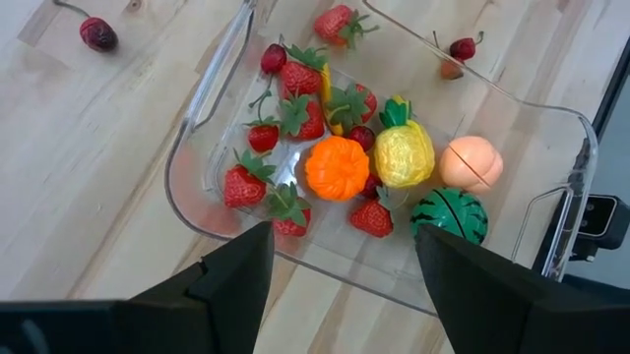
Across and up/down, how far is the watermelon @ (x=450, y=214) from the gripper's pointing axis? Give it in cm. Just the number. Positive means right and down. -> [+9.3, +5.4]
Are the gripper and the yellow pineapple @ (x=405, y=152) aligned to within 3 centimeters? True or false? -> false
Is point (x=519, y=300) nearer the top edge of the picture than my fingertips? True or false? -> false
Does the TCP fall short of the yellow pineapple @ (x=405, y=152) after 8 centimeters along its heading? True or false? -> true
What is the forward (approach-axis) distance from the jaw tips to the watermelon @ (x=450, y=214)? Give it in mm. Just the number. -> 127
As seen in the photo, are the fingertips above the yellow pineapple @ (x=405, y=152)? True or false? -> false
